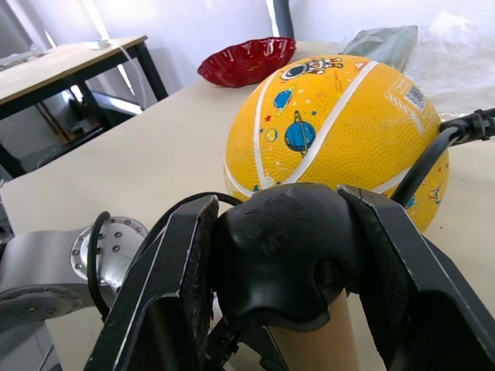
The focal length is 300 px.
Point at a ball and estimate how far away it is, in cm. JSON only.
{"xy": [332, 120], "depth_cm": 19.5}
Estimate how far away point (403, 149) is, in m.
0.195
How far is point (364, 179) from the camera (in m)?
0.193
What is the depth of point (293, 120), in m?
0.205
